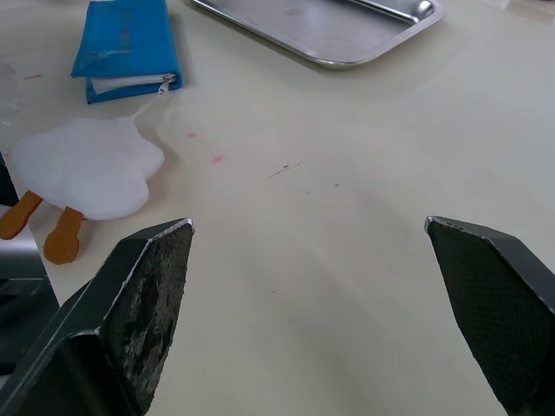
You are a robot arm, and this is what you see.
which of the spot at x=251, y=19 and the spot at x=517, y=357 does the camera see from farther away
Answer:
the spot at x=251, y=19
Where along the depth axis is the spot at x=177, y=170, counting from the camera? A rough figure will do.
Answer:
about 9 in
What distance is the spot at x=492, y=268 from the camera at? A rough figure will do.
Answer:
about 3 in
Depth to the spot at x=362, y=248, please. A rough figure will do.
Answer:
about 7 in
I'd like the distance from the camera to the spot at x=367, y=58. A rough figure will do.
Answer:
about 12 in
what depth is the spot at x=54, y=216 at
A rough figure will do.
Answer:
about 8 in
